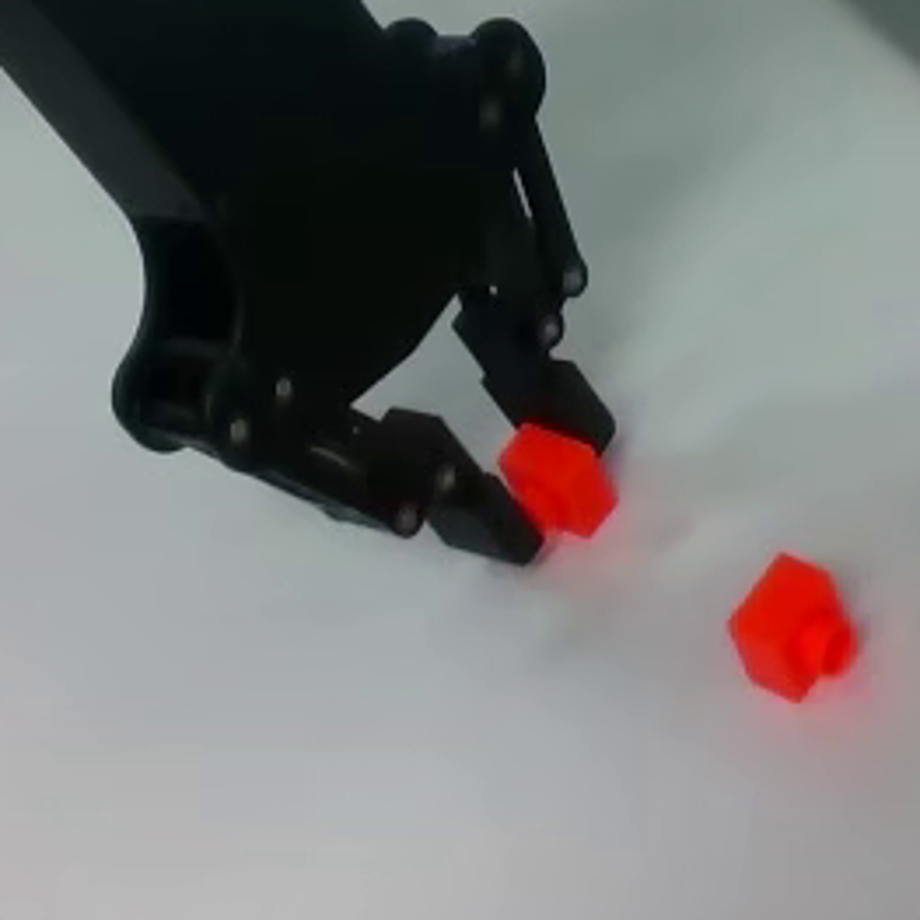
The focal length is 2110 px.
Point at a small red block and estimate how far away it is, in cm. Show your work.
Pixel: (561, 487)
Opposite edges: (513, 434), (602, 523)
Size in pixels = √((602 − 513)² + (523 − 434)²) = 126 px
True size ≈ 2.2 cm
Depth = focal length × true size / size in pixels = 2110 × 2.2 / 126 = 36.8 cm
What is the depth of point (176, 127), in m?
0.286
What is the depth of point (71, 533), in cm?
41.9
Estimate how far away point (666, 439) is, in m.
0.380
